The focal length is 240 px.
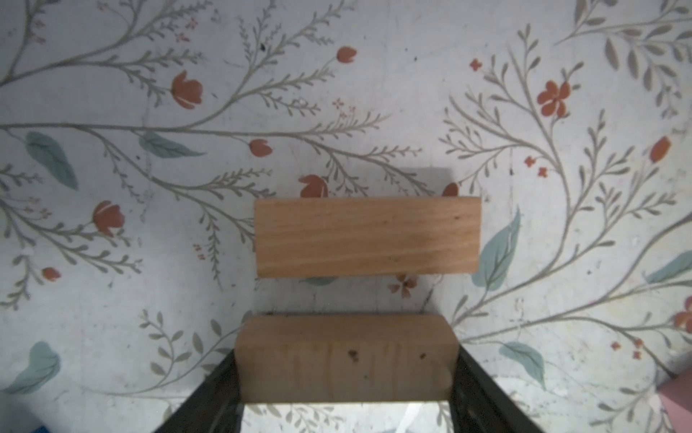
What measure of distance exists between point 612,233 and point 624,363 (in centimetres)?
5.4

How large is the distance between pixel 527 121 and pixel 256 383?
131 mm

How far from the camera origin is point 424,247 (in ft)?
0.267

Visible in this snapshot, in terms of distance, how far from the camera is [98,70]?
0.086 meters

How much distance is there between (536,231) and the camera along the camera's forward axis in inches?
3.83

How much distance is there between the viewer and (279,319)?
0.090 m

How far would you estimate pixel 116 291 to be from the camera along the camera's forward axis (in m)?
0.094

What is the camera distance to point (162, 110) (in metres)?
0.088

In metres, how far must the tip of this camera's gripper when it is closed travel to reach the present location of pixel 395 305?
0.027

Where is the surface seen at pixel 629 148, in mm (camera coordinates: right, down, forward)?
(111, -25, 95)

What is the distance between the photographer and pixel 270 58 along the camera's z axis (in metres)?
0.087

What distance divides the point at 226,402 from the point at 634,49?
0.184 metres

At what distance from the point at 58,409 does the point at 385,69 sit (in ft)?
0.590

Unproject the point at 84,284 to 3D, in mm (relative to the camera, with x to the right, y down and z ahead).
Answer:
(-101, 24, 93)

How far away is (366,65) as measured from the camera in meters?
0.088

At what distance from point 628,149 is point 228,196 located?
0.512ft

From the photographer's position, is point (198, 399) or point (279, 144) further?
point (279, 144)

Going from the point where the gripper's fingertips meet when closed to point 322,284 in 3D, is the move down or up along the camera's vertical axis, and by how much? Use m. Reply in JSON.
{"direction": "up", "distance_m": 0.026}

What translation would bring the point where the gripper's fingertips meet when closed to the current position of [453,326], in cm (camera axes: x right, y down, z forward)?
(4.5, -0.9, 0.6)

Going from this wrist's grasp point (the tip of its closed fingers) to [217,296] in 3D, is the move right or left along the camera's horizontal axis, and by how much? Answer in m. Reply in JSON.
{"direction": "left", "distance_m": 0.050}

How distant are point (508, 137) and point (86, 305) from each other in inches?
6.84

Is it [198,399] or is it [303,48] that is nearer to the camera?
[198,399]

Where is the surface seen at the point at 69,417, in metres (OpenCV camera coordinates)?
(-0.113, 0.076, 0.098)

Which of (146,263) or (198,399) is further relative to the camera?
(146,263)

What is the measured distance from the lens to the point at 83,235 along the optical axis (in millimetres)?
91
